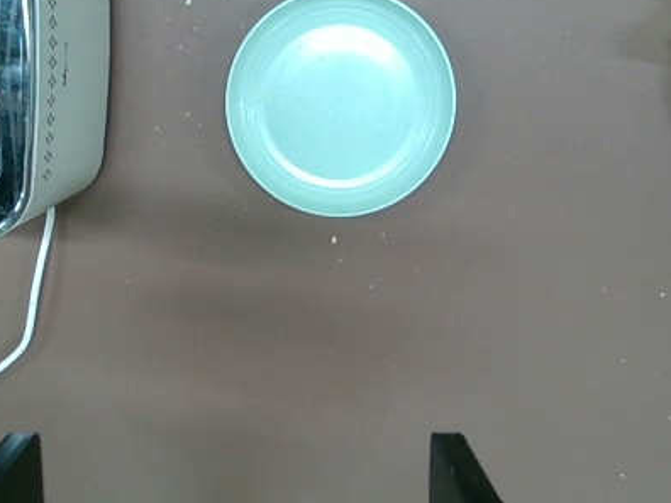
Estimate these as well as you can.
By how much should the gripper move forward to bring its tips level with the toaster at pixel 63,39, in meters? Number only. 0.32
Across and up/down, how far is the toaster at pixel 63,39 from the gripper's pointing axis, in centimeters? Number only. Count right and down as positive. (-14, -15)
